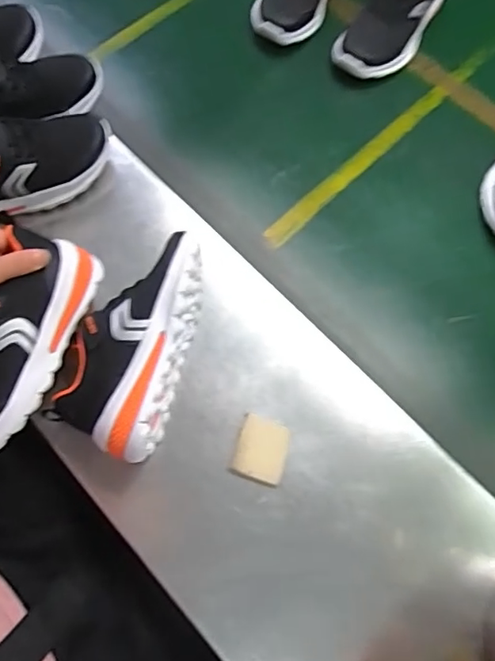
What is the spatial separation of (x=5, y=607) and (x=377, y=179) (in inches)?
23.13

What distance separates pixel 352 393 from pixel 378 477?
8.0cm

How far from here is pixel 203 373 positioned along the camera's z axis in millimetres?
555

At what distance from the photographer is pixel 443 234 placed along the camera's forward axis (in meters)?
0.665

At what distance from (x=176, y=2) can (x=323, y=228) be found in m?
0.407

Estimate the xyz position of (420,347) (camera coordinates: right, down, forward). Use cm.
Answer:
(18.7, 1.7, 62.4)

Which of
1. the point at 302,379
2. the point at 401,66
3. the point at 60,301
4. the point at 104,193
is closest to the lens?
the point at 60,301

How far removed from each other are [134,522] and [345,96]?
22.98 inches

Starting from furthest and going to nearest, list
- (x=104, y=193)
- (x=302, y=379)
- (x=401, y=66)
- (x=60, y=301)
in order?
(x=401, y=66)
(x=104, y=193)
(x=302, y=379)
(x=60, y=301)

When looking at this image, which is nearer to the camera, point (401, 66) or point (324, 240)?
point (324, 240)

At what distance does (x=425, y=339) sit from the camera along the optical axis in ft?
2.056

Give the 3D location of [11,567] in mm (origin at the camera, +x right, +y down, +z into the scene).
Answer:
(-209, 209, 490)

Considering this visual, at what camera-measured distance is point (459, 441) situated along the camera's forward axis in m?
0.594

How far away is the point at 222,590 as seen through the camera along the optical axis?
505 mm

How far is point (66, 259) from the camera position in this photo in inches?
19.77

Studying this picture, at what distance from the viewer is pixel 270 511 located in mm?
521

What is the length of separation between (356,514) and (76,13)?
0.744 metres

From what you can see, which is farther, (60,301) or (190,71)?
(190,71)

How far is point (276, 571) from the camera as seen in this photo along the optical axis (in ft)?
1.676

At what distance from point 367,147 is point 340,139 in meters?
0.035

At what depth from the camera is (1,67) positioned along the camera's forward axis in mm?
543

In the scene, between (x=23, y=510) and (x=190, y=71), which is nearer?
(x=23, y=510)

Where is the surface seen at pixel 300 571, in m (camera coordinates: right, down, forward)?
(0.045, 0.211, 0.511)
